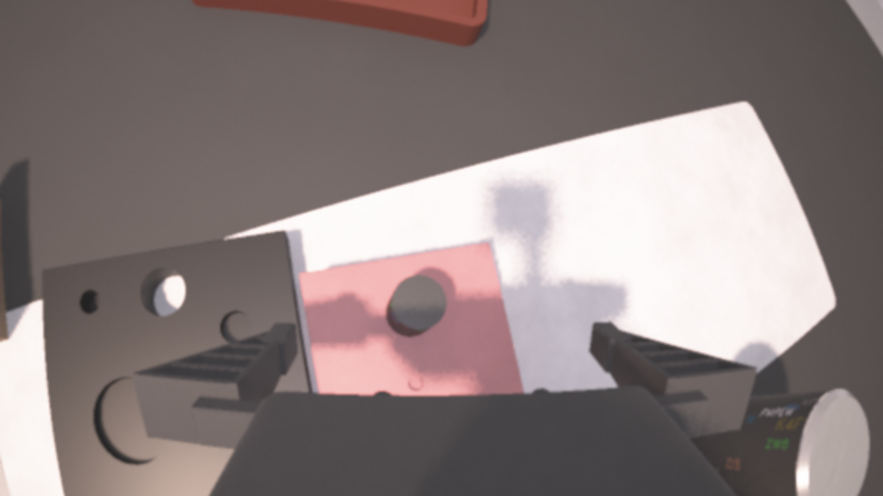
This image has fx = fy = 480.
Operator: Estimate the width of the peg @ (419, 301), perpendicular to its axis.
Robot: About 1 inch
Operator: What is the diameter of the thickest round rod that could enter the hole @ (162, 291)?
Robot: About 1 inch
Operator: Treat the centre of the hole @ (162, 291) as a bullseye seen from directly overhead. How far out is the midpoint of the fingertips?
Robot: About 5 inches
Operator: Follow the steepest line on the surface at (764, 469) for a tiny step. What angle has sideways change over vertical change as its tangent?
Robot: About 0 deg
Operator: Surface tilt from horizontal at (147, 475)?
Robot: About 0 deg
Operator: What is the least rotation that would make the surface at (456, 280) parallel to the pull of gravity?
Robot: About 90 deg
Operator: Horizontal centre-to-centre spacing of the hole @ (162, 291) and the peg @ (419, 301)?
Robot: About 5 inches
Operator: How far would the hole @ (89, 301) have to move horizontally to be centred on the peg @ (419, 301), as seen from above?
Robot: About 7 inches
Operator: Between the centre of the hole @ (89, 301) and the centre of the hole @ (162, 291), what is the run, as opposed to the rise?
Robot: About 2 inches
